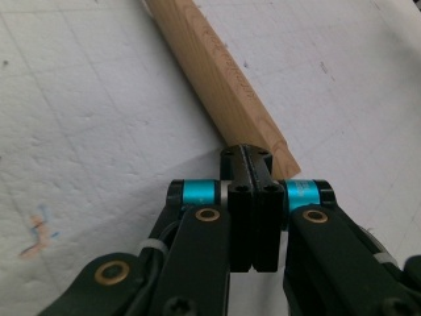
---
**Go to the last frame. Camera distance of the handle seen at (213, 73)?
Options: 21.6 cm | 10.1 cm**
10.1 cm

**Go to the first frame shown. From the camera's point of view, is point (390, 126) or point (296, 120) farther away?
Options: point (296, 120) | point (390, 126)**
point (390, 126)

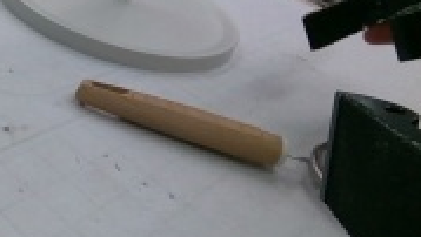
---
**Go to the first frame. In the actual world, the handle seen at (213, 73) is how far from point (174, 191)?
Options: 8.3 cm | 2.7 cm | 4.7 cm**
4.7 cm

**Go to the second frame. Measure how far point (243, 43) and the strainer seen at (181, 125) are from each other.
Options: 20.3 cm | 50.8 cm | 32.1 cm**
20.3 cm

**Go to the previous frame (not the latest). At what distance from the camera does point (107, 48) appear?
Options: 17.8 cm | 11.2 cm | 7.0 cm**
11.2 cm

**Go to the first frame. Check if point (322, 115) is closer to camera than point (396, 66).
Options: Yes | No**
Yes

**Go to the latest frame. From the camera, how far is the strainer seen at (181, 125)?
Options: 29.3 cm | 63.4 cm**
29.3 cm

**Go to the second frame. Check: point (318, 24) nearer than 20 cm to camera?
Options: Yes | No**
No

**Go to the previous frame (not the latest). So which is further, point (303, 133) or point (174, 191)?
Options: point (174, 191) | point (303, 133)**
point (303, 133)

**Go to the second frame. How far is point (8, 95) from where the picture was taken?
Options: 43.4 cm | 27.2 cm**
27.2 cm

